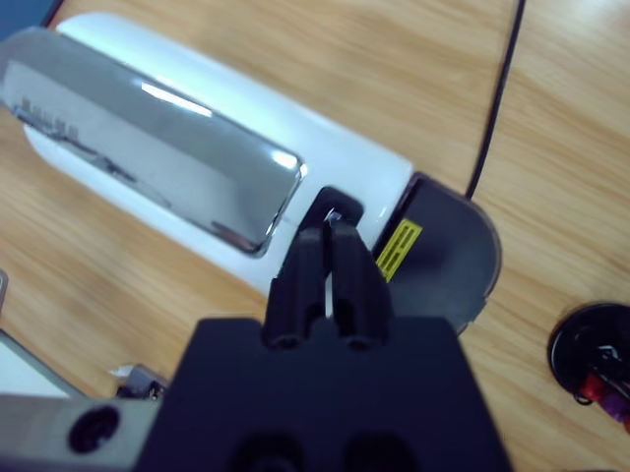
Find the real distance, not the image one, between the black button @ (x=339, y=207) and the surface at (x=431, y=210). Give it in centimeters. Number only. 7.0
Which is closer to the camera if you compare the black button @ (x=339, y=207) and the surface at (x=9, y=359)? black button @ (x=339, y=207)
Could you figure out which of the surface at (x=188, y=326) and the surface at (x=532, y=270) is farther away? surface at (x=188, y=326)
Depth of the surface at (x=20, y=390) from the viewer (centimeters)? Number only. 47.5
